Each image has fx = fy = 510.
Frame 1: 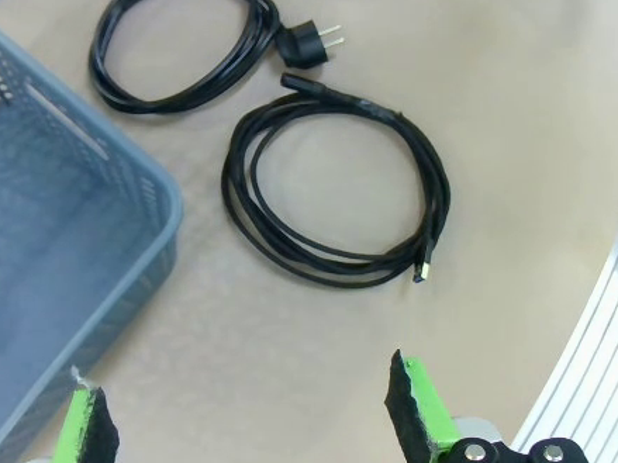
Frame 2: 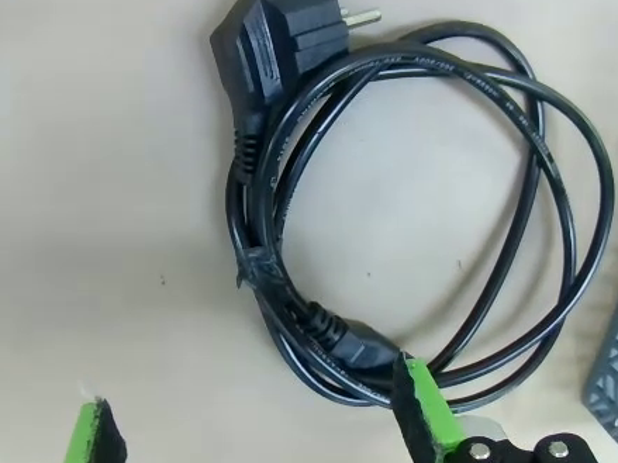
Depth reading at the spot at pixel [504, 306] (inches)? about 9.3 inches
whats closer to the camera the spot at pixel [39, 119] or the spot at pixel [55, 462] the spot at pixel [39, 119]
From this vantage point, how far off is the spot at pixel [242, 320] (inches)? about 8.1 inches
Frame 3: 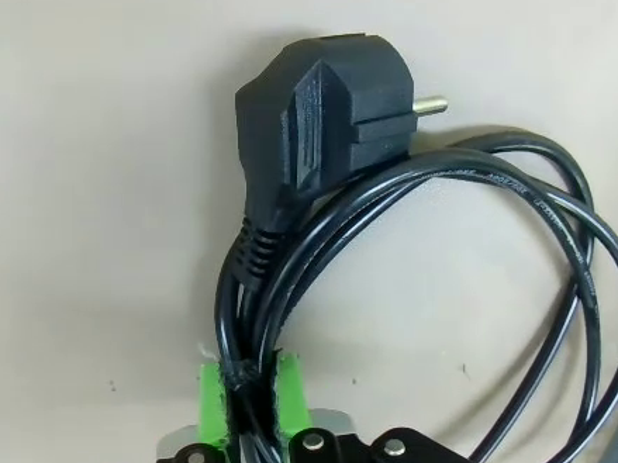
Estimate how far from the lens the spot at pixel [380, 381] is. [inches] about 7.0 inches
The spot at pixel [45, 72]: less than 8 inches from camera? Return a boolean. true
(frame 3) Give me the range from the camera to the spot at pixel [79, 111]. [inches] about 5.1 inches
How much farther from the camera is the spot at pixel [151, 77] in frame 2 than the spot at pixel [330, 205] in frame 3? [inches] 1.3 inches
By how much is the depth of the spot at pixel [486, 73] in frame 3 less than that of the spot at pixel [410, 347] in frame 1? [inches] 8.8 inches
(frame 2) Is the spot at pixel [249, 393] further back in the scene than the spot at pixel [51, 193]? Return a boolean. true
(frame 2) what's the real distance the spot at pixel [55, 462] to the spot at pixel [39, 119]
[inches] about 6.3 inches
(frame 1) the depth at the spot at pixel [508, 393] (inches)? about 15.1 inches
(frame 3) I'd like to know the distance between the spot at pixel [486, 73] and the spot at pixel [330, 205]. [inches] about 2.8 inches
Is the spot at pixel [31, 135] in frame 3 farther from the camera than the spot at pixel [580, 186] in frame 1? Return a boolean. false
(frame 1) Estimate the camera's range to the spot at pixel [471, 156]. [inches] about 16.5 inches
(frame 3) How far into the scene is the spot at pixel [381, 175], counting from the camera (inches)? about 5.3 inches
